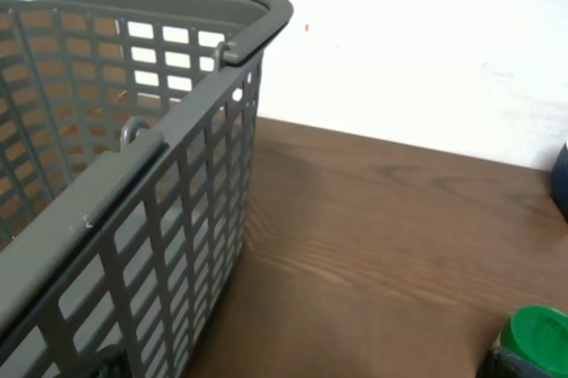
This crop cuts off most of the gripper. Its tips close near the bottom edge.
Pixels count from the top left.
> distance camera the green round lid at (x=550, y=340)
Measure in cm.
34.3 centimetres.
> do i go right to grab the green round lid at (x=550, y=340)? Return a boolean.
True
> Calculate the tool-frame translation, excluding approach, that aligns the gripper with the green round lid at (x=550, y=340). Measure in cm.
Right 20.3 centimetres, then down 16.7 centimetres.
